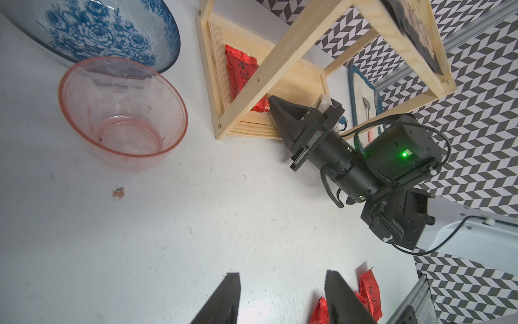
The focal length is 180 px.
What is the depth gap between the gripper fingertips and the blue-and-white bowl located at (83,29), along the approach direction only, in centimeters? About 15.8 centimeters
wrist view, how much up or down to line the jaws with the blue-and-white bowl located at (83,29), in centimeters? Up: 12.5 centimeters
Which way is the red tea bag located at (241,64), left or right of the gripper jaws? Left
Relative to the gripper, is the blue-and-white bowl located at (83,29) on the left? Yes
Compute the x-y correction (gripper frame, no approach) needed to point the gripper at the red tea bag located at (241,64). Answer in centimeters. Left: 4.9 centimeters; up: 10.2 centimeters
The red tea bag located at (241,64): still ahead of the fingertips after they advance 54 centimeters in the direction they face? No
